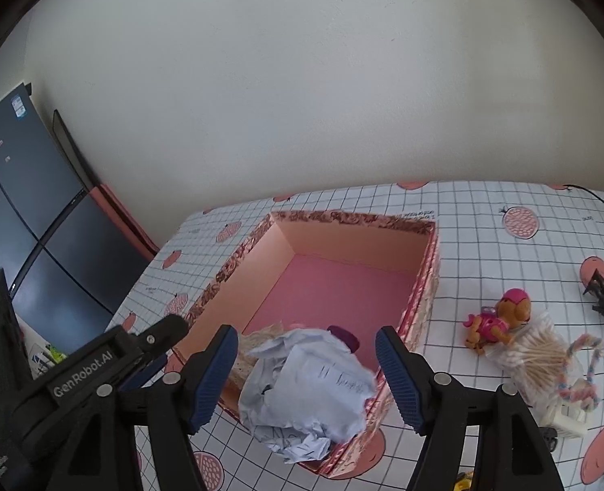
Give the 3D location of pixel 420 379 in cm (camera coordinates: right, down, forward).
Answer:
(4.1, 4.6, 6.9)

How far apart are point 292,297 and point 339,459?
0.807ft

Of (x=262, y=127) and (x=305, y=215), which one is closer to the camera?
(x=305, y=215)

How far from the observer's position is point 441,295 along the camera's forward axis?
10.31 inches

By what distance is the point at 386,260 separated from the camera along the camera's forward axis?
31.0cm

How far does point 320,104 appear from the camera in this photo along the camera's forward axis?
41.2 centimetres

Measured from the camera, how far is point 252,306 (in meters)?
0.347

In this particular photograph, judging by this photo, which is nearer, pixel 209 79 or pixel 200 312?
pixel 200 312

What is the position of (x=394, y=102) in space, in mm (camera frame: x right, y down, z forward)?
(160, -247, 357)

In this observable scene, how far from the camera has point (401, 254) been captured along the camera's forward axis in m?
0.289

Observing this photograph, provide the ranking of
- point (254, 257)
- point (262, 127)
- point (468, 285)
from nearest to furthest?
1. point (468, 285)
2. point (254, 257)
3. point (262, 127)

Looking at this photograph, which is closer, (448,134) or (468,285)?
(468,285)

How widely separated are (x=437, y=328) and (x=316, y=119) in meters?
0.409

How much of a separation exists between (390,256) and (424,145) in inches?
9.50

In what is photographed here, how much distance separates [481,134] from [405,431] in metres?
0.458

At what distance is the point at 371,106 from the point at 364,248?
26.0 centimetres

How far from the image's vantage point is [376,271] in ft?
1.066

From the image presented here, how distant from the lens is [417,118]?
1.175 ft

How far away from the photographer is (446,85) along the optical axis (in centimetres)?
29.7

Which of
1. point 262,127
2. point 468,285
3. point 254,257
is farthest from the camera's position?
point 262,127

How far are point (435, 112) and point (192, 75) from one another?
0.528 m

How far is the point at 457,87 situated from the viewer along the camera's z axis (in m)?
0.290

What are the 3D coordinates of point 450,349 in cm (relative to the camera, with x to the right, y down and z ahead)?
(15.5, 10.7, 21.0)
